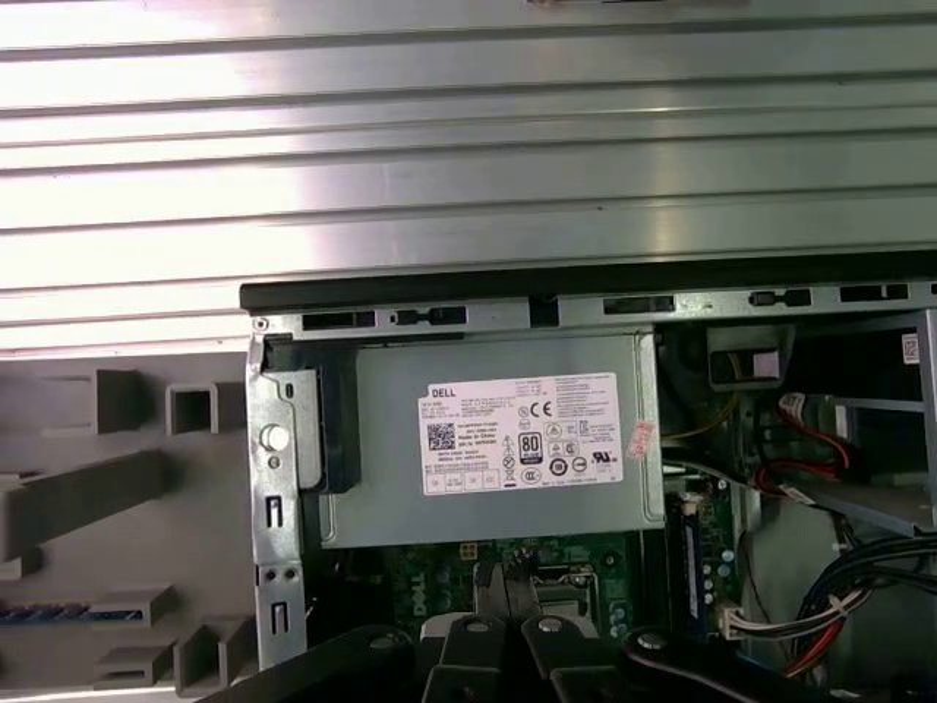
Who's farther from the camera here, the grey power supply at column 492, row 438 or the grey fixture block at column 88, row 497?
grey fixture block
Any idea how wide the grey power supply at column 492, row 438 is in inches? Just the number.
4.1
How far from the grey fixture block at column 88, row 497 is the grey power supply at column 492, row 438 in inches? Just the number.
8.7
